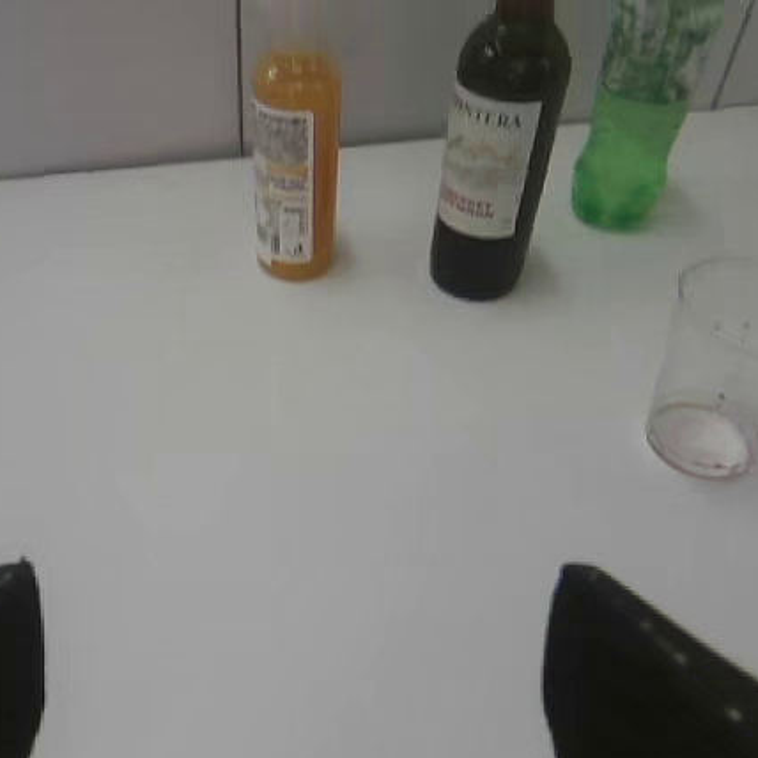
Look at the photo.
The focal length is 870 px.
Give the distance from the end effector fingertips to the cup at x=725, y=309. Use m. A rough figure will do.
0.39
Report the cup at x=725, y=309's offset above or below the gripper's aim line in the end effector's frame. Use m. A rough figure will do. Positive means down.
0.04
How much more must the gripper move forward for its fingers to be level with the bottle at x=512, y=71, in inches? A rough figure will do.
14
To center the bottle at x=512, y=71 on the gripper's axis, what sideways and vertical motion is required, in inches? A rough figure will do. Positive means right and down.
4, -3
